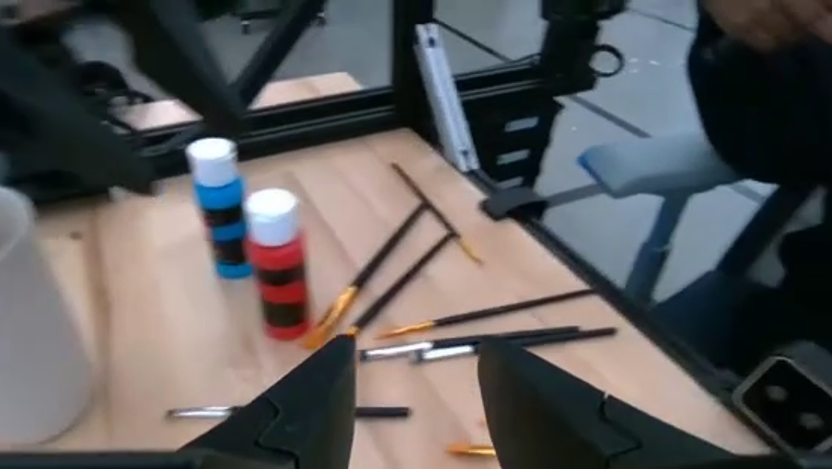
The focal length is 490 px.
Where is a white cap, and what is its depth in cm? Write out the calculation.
Position in the image: (270, 204)
Endpoints: (270, 189), (273, 246)
Apparent size = √((273 - 270)² + (246 - 189)²) = 57 px
Real size ≈ 3.2 cm
Depth = focal length · real size / apparent size = 490 · 3.2 / 57 = 27.5 cm
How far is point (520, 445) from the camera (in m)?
0.084
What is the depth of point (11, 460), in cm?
3.6
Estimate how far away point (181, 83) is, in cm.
16.7
